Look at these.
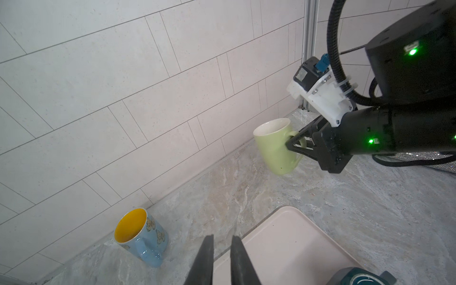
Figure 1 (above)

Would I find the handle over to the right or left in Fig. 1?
left
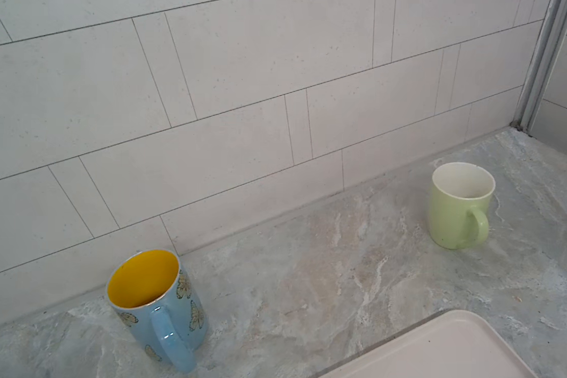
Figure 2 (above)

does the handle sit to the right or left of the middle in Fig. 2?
left
